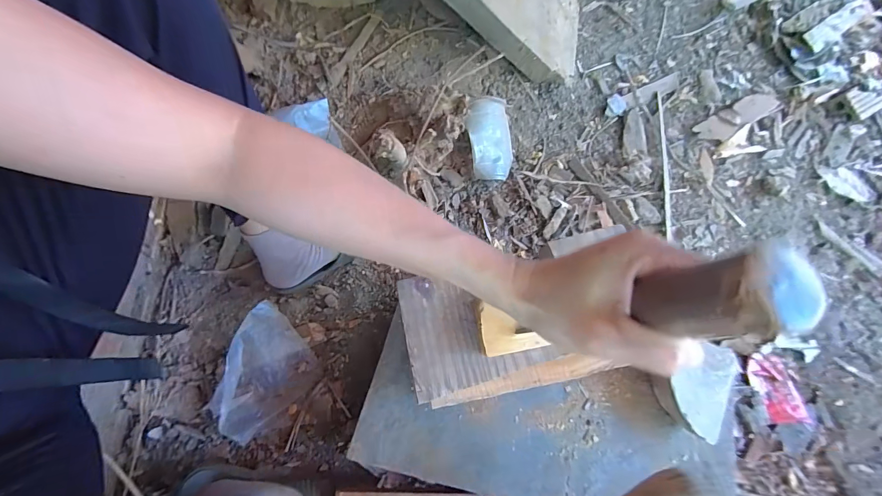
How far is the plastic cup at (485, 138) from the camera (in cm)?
68.5
